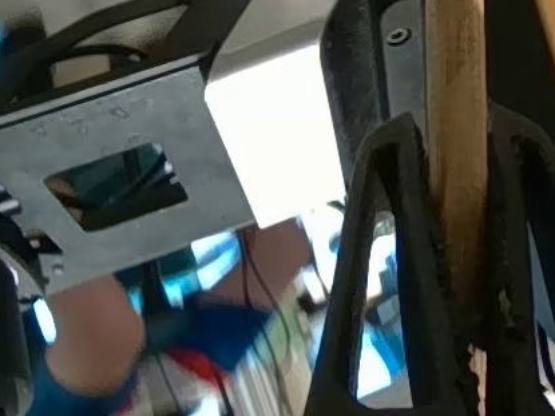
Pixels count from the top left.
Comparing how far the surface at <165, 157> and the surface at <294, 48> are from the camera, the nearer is the surface at <294, 48>.
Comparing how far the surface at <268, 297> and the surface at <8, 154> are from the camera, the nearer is the surface at <8, 154>.
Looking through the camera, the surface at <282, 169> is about 39.8 cm away.
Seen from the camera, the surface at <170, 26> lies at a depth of 35.7 cm.
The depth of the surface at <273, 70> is 34.6 cm.
